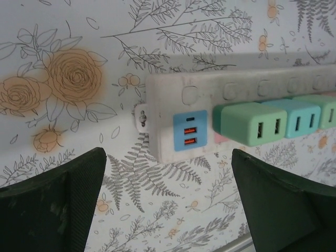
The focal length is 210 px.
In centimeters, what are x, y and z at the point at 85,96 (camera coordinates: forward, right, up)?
(17.0, -6.7, 2.5)

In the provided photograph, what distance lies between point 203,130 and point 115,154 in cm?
8.5

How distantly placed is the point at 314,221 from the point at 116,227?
7.60 inches

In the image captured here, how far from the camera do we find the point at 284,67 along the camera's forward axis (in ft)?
0.817

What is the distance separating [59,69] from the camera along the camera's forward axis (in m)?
0.158

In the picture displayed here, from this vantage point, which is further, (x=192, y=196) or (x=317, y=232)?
(x=192, y=196)

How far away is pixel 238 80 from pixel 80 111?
14.3cm

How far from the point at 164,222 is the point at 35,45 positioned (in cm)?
21.2

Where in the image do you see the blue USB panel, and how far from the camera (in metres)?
[189, 138], 0.183 metres

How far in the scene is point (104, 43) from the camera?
0.166 meters

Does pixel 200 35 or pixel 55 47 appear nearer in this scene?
pixel 55 47

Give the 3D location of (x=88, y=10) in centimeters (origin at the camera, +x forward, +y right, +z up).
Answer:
(15.6, -5.9, 8.9)

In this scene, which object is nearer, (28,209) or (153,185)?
(28,209)

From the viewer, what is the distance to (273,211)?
8.8cm

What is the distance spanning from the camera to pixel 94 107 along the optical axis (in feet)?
0.574

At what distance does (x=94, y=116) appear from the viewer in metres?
0.177

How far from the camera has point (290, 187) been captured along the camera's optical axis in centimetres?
7.7

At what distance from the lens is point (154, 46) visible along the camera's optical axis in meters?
0.182
